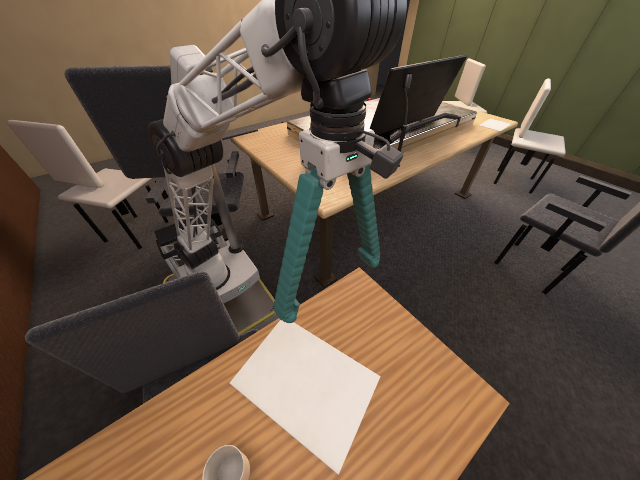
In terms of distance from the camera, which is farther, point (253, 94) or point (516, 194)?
point (253, 94)

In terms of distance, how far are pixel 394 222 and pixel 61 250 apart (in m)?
3.009

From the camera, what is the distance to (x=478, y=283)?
1948mm

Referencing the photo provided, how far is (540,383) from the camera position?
1.447 m

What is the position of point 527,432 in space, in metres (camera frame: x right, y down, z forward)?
(1.060, 0.984, 1.285)

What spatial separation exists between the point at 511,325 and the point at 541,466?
0.751 m

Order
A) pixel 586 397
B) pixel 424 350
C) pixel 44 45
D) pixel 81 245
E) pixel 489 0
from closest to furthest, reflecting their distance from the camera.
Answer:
pixel 424 350, pixel 586 397, pixel 81 245, pixel 44 45, pixel 489 0

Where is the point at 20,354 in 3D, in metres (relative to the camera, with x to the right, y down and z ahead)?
(-1.805, 0.690, 1.516)

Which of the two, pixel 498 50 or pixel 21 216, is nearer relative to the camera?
pixel 21 216

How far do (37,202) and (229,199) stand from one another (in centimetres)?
248.6

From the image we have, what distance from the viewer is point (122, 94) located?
1166 mm

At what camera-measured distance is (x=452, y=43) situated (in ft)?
12.015

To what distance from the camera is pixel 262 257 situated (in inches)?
84.15

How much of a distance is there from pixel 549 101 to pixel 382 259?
122.75 inches

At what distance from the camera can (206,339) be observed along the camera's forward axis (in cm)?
97.0

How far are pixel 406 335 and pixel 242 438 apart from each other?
21.60 inches

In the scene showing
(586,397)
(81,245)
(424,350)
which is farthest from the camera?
(81,245)

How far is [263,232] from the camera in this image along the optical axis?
2.362 metres

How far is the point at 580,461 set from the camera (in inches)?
47.46

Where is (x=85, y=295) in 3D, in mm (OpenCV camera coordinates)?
(-1740, 412, 1866)

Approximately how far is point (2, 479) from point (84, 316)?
3.988ft

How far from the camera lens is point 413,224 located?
2.447 metres

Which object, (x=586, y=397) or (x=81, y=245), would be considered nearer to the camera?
(x=586, y=397)
